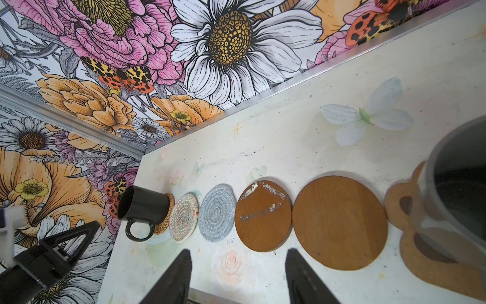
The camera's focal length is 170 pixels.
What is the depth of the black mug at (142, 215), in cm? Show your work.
Real size ~ 11.5 cm
Edge pixels: (118, 208), (162, 221)
Apparent size = sqrt((162 - 118)**2 + (221 - 208)**2) = 46 px
Distance from the camera = focal length * real size / apparent size = 170 * 11.5 / 46 = 42.5 cm
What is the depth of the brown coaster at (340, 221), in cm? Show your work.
Real size ~ 10.8 cm
Edge pixels: (308, 253), (371, 191)
Apparent size = sqrt((371 - 308)**2 + (253 - 191)**2) = 88 px
Distance from the camera = focal length * real size / apparent size = 170 * 10.8 / 88 = 20.9 cm
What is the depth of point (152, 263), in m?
0.44
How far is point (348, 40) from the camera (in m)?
0.32
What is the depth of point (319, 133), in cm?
28.9
